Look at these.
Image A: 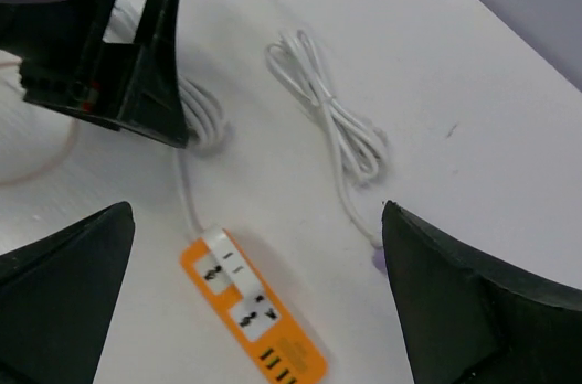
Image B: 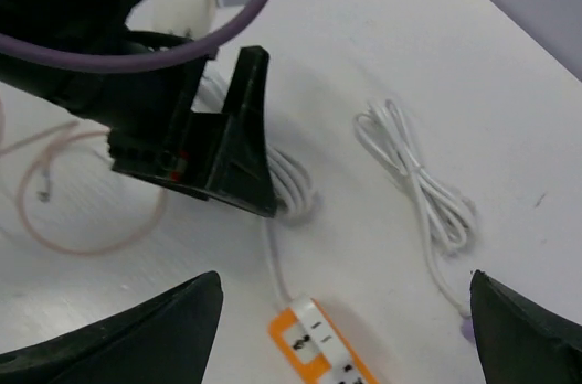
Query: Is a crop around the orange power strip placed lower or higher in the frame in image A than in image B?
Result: Higher.
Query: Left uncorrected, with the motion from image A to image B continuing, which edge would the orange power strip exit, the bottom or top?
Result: Bottom.
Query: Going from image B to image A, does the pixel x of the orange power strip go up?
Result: No.
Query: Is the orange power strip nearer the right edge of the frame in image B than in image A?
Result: Yes.
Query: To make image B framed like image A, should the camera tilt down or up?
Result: Down.
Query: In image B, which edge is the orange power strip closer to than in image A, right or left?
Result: Right.
